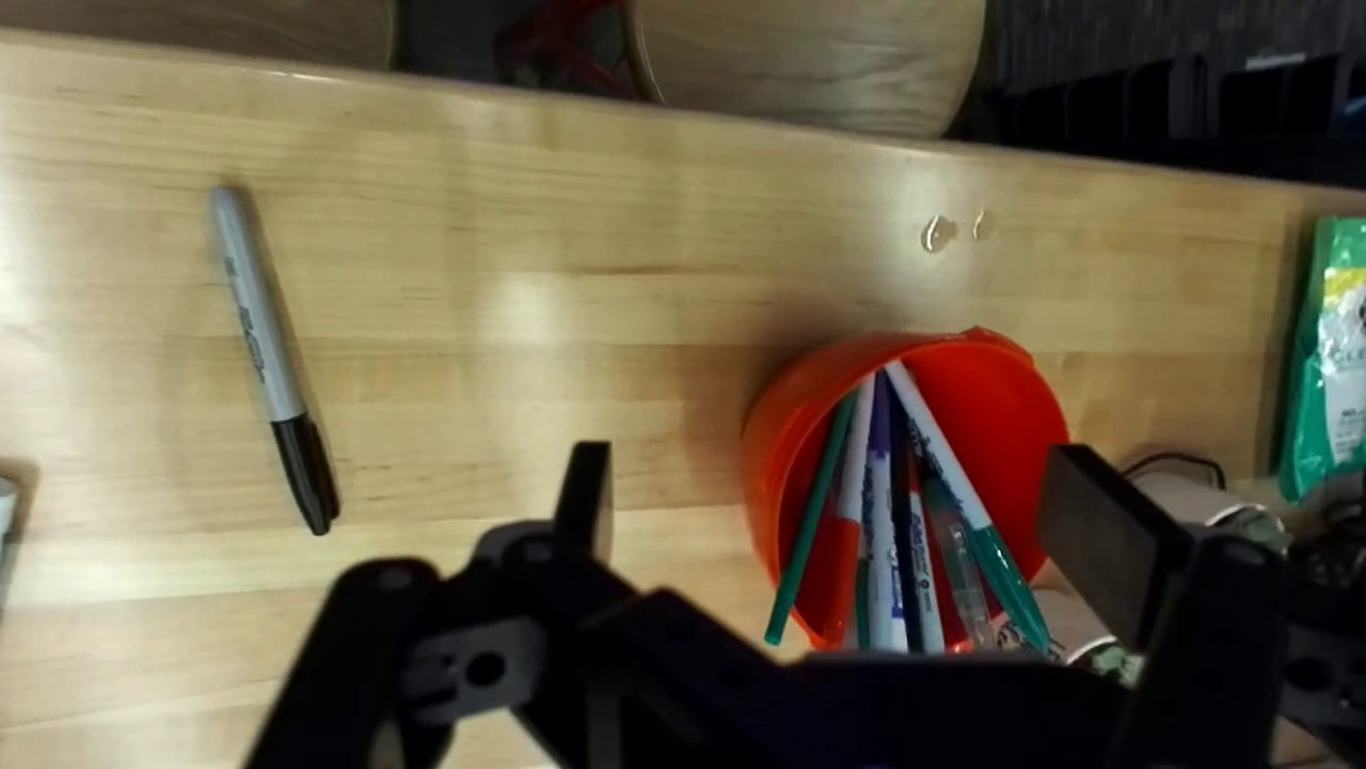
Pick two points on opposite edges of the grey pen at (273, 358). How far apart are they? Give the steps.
Physical span: about 13.4 cm
Edge pixels: (220, 187), (327, 532)
Span in the image = sqrt((327 - 220)^2 + (532 - 187)^2) = 361 px
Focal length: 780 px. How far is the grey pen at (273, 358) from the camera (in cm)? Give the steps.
Depth = focal length * physical span / span in the image = 780 * 13.4 / 361 = 29.0 cm
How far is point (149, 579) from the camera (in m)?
0.30
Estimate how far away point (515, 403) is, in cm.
33.0
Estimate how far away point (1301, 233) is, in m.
0.44
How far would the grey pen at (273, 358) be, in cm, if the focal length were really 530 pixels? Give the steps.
Depth = focal length * physical span / span in the image = 530 * 13.4 / 361 = 19.7 cm
